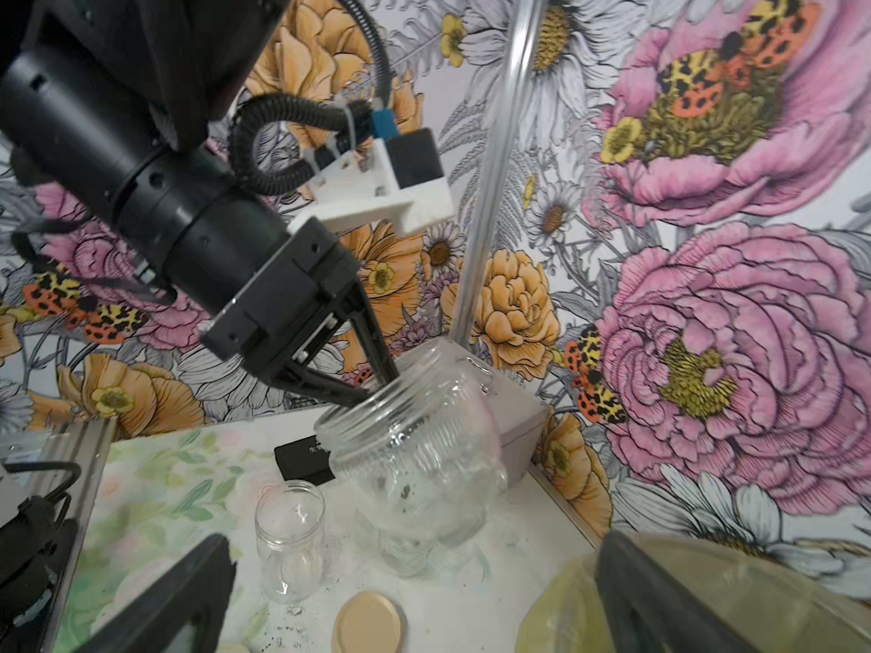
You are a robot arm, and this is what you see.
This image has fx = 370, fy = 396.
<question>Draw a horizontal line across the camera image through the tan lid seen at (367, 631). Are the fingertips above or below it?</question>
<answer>The fingertips appear above the tan lid seen at (367, 631) in the camera image.</answer>
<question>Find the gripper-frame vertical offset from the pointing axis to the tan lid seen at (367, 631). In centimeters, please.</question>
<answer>Move the gripper 39.8 cm down.</answer>
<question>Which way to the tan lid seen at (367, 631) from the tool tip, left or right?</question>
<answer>Left, judging by the image.</answer>
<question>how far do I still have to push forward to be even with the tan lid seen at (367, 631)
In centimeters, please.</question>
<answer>I'd say 18.5 cm.</answer>
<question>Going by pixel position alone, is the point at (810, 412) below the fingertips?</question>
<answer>No.</answer>
